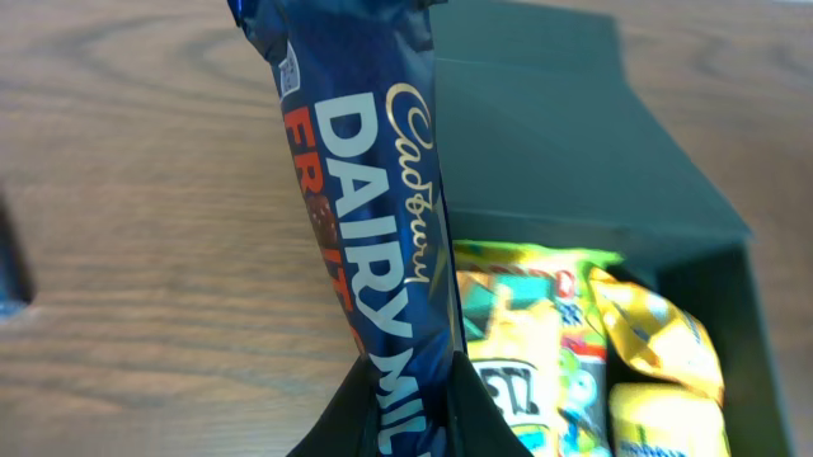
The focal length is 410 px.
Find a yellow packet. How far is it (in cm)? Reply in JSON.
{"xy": [658, 337], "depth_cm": 23.1}
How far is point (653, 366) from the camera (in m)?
0.229
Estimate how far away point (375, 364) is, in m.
0.072
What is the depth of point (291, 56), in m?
0.061
